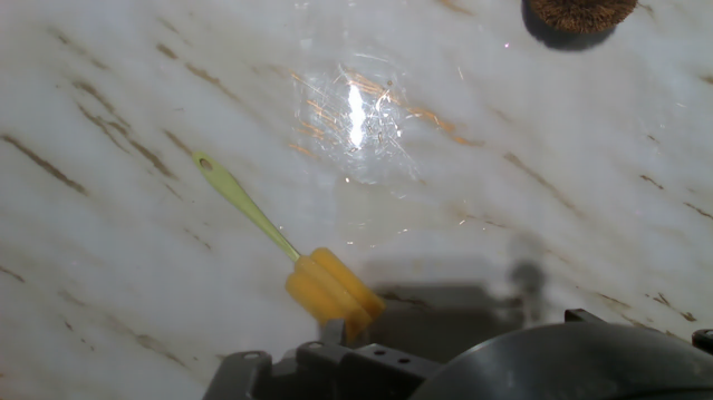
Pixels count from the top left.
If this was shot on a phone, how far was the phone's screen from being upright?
88°
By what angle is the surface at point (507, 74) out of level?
0°
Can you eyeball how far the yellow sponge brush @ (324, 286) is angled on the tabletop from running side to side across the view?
41°
